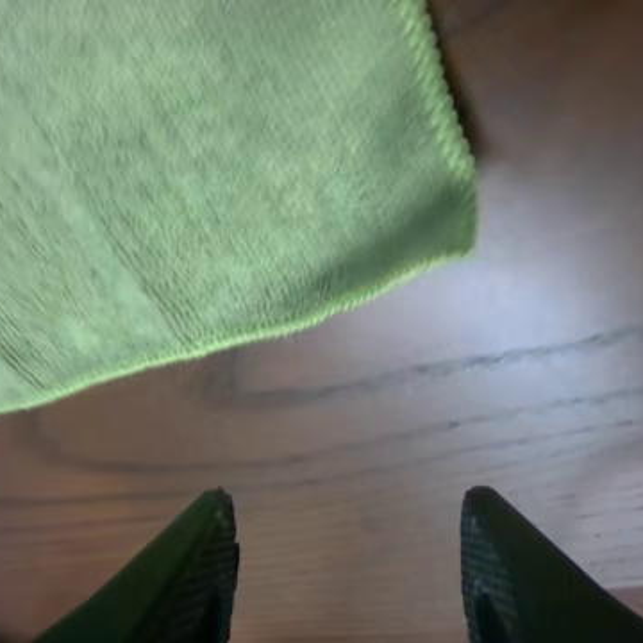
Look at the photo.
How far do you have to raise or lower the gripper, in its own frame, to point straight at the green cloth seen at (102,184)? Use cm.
up 4.2
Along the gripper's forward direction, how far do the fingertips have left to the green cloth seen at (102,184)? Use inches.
2.9
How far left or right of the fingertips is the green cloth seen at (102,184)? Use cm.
left 6.0
